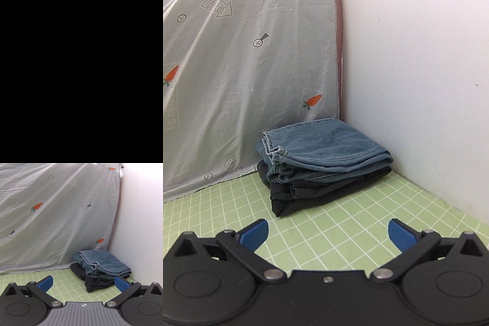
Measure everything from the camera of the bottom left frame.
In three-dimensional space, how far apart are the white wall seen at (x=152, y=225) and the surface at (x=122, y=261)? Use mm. Approximately 346 mm
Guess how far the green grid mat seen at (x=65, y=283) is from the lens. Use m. Approximately 0.464 m
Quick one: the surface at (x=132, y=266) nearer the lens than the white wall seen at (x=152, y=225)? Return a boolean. False
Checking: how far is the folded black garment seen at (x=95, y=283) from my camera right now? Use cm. Approximately 42.8 cm
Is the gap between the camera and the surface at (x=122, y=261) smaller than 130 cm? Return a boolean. True
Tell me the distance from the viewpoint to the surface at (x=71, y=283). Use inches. Approximately 18.3 in
